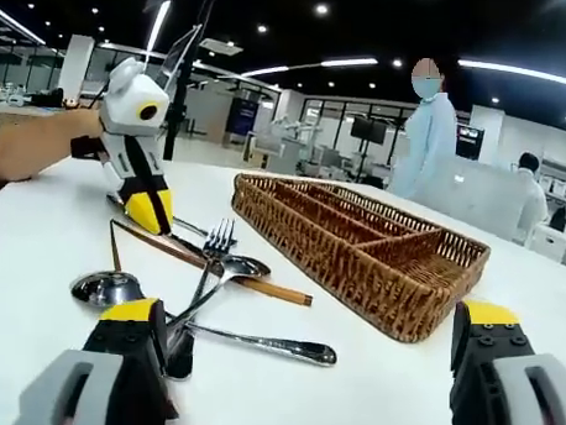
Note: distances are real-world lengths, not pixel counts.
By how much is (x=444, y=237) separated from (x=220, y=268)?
343 mm

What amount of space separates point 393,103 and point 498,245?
5056mm

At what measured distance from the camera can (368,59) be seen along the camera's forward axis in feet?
12.84

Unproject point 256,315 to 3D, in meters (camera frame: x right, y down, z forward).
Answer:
(-0.022, 0.082, 0.196)

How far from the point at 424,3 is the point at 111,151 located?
340.0cm

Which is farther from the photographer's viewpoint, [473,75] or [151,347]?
[473,75]

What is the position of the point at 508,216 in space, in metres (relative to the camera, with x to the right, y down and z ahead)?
(0.810, 0.040, 0.689)

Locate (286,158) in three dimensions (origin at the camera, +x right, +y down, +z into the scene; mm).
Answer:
(54, -990, 4758)

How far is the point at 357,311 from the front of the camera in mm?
212

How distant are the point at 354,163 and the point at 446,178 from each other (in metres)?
4.07

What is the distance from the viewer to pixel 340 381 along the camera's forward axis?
0.14 m

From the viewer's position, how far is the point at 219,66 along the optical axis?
201.94 inches

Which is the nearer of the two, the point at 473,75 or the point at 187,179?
the point at 187,179

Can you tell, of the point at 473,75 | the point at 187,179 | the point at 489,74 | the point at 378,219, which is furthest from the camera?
the point at 473,75

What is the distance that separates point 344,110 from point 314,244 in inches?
212.03

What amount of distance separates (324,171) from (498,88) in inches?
146.39

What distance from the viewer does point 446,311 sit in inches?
7.80

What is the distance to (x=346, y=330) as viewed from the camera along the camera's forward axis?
19.7cm

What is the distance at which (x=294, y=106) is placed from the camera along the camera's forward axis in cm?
523.5

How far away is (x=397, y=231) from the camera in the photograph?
0.36m

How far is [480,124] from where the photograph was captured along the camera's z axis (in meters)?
3.69

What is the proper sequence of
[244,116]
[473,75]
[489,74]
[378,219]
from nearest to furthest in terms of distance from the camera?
[378,219], [489,74], [473,75], [244,116]

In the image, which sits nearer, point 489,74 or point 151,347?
point 151,347
